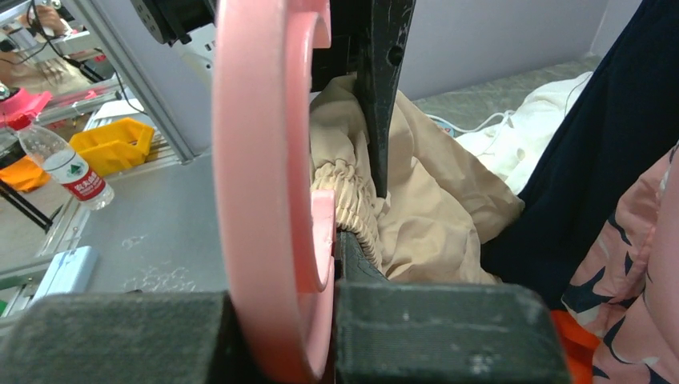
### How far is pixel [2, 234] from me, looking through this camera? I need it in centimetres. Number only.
200.7

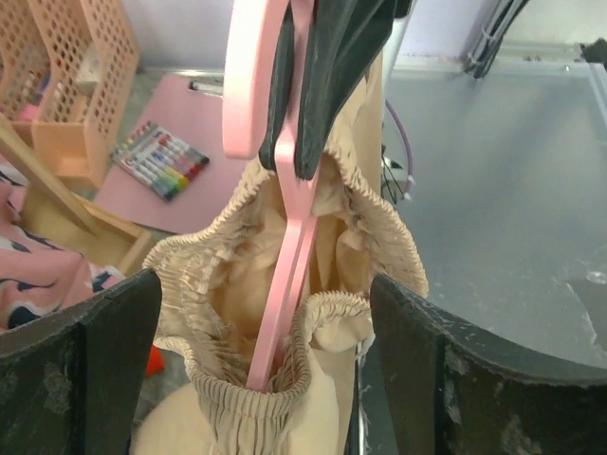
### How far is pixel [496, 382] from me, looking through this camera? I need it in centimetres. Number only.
6.3

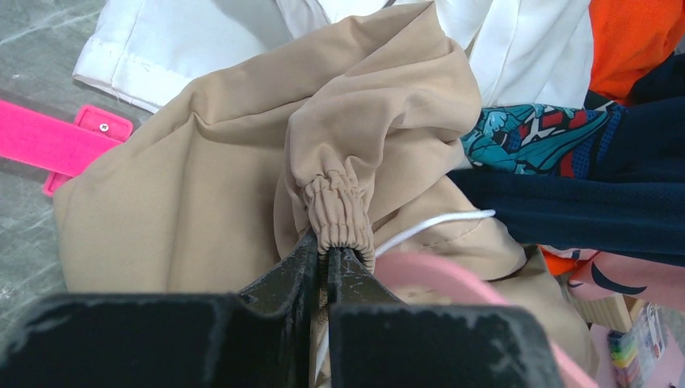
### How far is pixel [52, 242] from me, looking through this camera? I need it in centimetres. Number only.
18.1

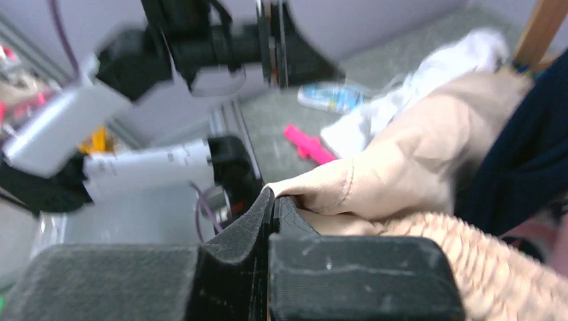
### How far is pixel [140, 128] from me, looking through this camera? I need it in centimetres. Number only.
77.6

